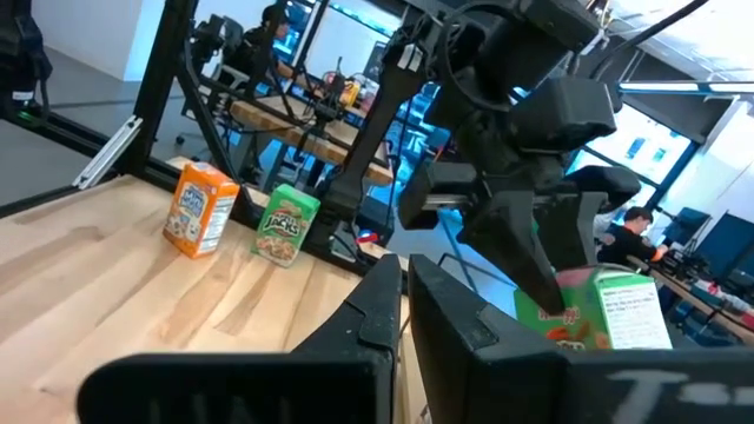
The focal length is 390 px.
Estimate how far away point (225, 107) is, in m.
1.82
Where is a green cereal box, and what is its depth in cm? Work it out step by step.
Pixel: (291, 210)
Opposite edges: (268, 258), (299, 191)
Apparent span = √((299 - 268)² + (258 - 191)²) = 74 px
Actual span ≈ 12.8 cm
Distance from the camera = focal length · actual span / apparent span = 390 · 12.8 / 74 = 67.5 cm
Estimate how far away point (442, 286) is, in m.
0.08
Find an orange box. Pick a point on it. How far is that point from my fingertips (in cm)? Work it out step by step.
Where the fingertips would meet: pixel (412, 275), depth ≈ 10.9 cm
Orange box: pixel (205, 194), depth ≈ 54.0 cm
Ahead = object depth - fingertip depth = 54.0 - 10.9 = 43.1 cm
Right of the fingertips ≈ -25.0 cm
Down from the fingertips ≈ -4.0 cm
Straight-line distance = √(ahead² + right² + down²) = √(43.1² + (-25.0)² + (-4.0)²) = 50.0 cm
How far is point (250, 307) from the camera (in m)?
0.52
